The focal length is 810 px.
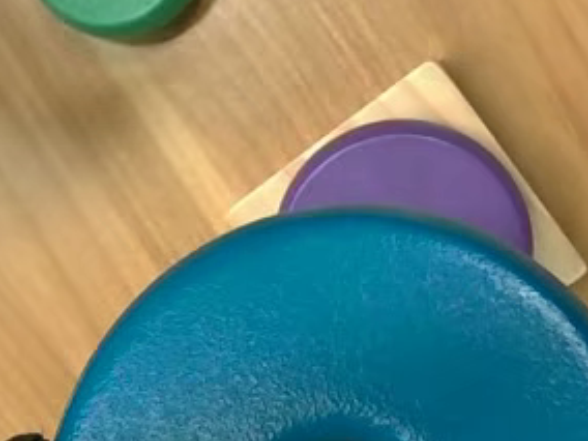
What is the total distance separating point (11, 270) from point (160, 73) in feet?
0.298

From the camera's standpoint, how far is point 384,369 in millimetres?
79

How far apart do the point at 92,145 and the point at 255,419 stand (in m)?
0.218

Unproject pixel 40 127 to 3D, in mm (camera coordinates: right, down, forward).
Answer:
(-88, -33, 286)

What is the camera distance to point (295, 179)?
0.800ft

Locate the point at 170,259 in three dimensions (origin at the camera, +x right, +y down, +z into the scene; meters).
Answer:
(-0.043, 0.014, 0.288)

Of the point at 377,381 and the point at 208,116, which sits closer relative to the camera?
the point at 377,381

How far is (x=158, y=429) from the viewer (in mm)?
83

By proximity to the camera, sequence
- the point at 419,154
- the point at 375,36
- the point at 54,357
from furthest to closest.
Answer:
the point at 54,357, the point at 375,36, the point at 419,154

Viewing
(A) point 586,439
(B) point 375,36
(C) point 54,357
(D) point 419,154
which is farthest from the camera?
(C) point 54,357

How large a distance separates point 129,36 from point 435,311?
0.207 meters

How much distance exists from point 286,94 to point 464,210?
3.01 inches

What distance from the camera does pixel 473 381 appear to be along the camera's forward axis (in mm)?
77

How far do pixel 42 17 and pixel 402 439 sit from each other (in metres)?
0.241

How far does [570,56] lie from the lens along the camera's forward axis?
0.834ft

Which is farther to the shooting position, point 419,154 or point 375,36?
point 375,36

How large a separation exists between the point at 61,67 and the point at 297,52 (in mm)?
82

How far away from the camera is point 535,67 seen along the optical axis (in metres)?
0.257

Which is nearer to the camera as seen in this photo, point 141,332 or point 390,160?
point 141,332

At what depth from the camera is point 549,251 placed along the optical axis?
248mm

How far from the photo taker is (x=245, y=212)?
0.863 feet

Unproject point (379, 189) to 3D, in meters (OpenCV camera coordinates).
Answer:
(0.025, -0.009, 0.234)

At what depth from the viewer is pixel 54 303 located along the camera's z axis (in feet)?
0.976
